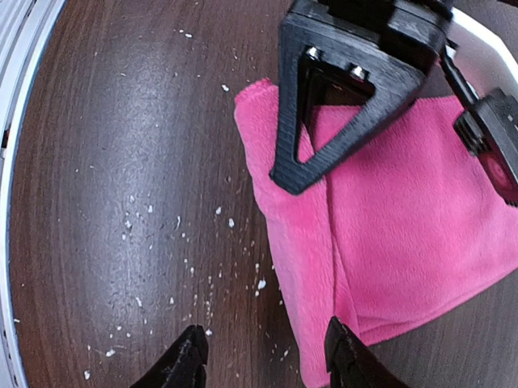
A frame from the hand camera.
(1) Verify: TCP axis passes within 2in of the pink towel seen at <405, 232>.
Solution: No
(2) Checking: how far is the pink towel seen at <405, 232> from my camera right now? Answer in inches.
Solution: 5.9in
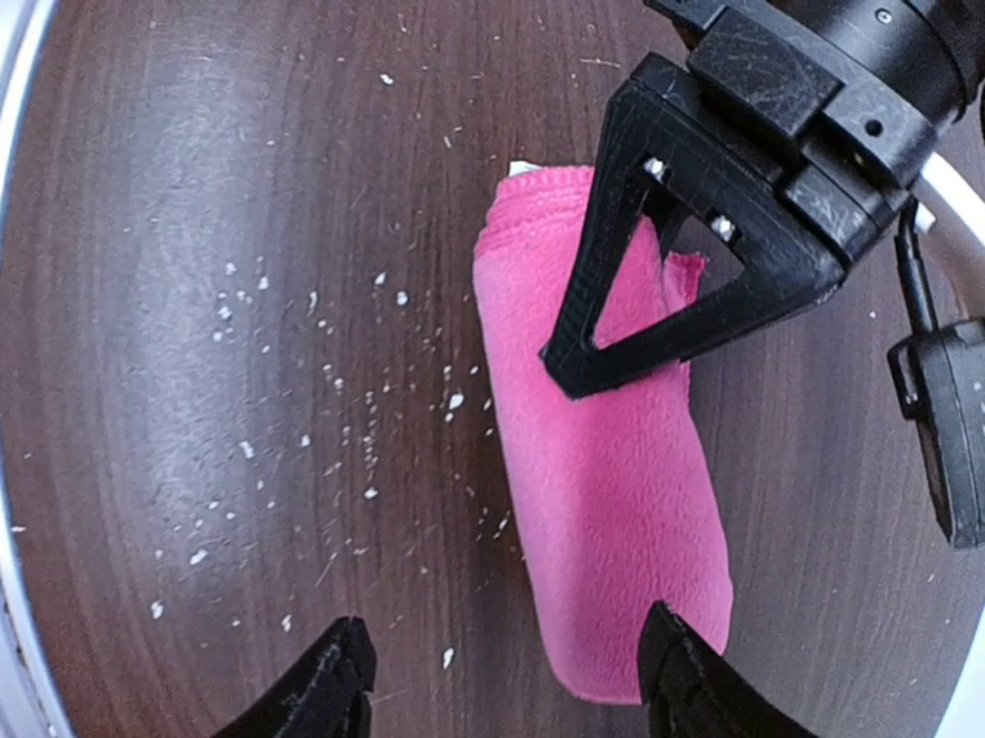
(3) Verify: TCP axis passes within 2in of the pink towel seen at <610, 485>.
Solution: Yes
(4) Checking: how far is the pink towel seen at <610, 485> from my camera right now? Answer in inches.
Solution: 5.2in
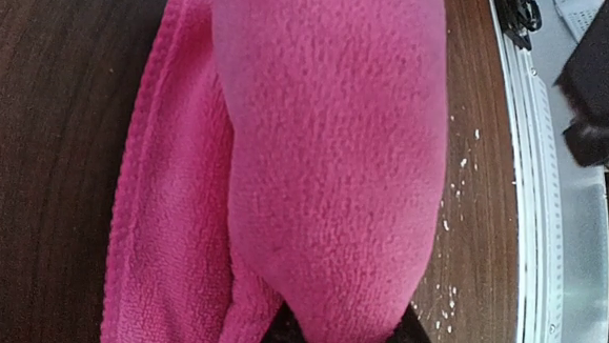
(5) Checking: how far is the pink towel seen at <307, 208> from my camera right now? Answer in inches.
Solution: 2.6in
